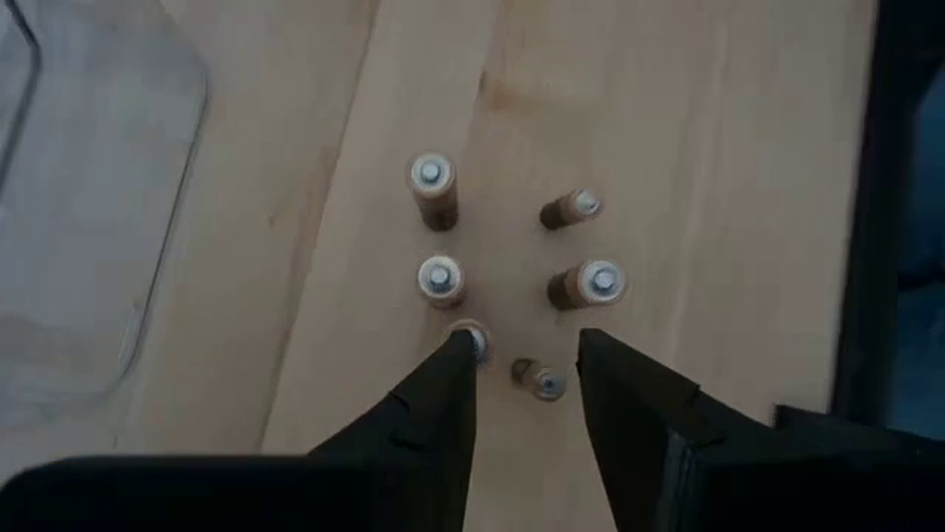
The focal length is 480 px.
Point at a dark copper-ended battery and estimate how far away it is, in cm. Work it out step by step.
Location: (431, 176)
Edge pixels: (415, 198), (454, 185)
Size in pixels = √((454 - 415)² + (198 - 185)²) = 41 px
Physical size ≈ 1.2 cm
Distance = focal length · physical size / size in pixels = 480 · 1.2 / 41 = 14.0 cm
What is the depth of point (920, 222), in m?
0.178
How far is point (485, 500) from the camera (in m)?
0.167
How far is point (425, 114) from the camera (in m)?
0.184
